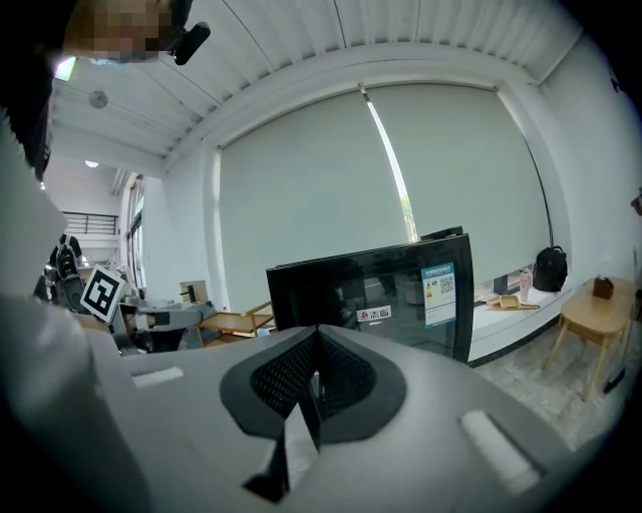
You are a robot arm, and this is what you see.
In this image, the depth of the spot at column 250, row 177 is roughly 1.257 meters.
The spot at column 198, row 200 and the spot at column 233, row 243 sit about 0.592 meters from each other.
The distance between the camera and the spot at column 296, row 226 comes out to 1.144 meters.
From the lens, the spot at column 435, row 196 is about 0.860 meters away.
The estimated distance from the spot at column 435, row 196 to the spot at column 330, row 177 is 0.770 meters.
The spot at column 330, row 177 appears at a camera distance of 1.072 meters.
